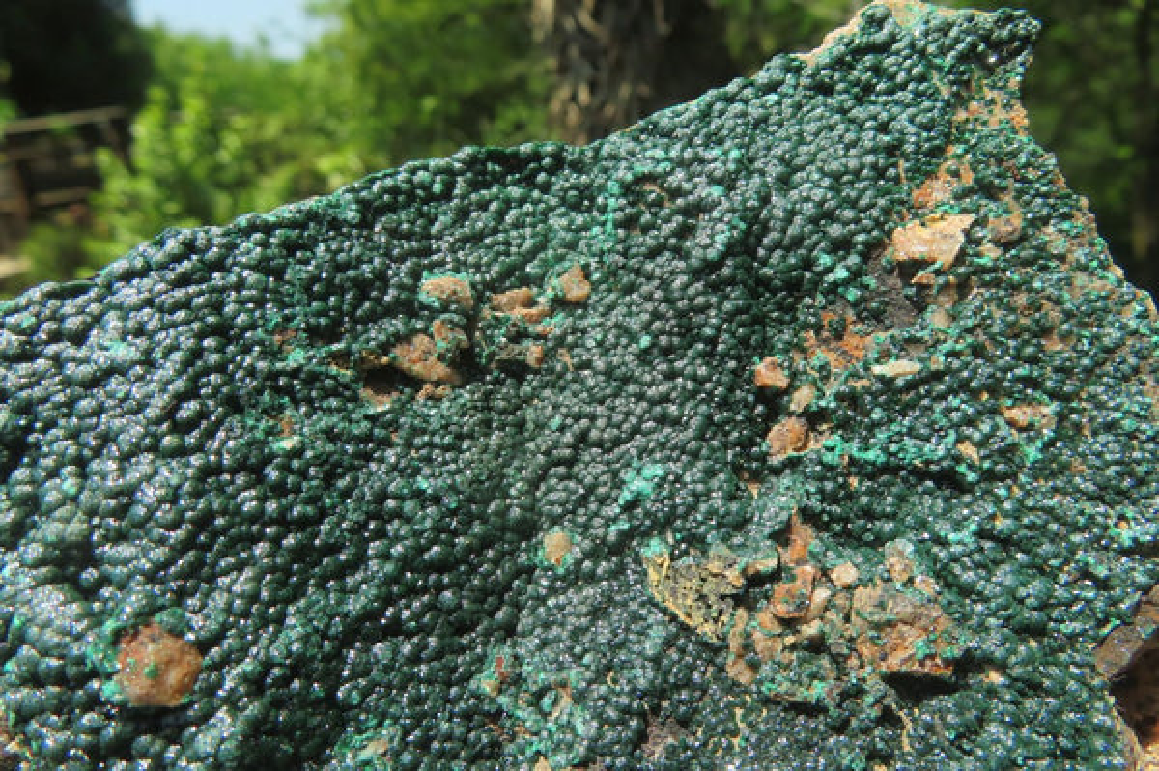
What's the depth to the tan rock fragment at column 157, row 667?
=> Close to 14 centimetres.
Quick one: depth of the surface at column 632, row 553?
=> Roughly 16 centimetres from the viewpoint.
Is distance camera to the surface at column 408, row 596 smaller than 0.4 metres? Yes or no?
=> Yes.
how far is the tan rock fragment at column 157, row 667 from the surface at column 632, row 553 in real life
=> Estimated: 6 centimetres.
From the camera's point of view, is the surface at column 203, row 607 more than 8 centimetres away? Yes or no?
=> Yes.
